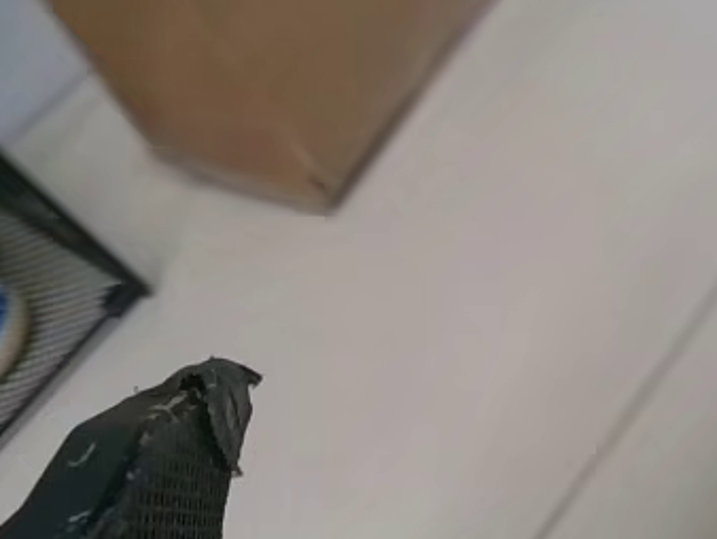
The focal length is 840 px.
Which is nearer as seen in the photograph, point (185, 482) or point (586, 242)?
point (185, 482)

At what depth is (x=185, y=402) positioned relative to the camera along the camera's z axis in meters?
0.090

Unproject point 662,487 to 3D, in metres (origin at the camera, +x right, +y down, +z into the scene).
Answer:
(0.078, 0.056, 0.204)

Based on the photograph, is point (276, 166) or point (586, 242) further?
point (276, 166)

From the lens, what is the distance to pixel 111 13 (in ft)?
1.046

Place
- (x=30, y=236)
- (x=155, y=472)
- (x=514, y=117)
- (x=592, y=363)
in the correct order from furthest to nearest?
(x=30, y=236), (x=514, y=117), (x=592, y=363), (x=155, y=472)

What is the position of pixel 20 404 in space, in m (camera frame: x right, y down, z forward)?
(-0.135, 0.055, 0.351)

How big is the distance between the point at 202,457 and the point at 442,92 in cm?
27.9

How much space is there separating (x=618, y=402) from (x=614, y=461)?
18 millimetres

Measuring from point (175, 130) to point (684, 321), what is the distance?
8.96 inches

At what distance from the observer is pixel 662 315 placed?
0.233m

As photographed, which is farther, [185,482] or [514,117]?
[514,117]

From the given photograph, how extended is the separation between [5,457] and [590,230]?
24.0 centimetres

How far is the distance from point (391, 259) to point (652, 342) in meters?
0.105

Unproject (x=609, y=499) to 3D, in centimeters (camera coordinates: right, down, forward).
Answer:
(6.6, 6.0, 20.9)

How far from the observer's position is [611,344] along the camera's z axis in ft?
0.774

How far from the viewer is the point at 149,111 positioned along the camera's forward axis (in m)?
0.363

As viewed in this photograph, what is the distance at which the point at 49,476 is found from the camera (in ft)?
0.244

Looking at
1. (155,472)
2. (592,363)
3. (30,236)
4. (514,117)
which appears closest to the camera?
(155,472)

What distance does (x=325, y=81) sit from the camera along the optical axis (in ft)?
1.062

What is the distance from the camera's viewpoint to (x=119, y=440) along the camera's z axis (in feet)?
0.255

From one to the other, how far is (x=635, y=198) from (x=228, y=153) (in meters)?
0.169

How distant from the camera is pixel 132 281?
356mm
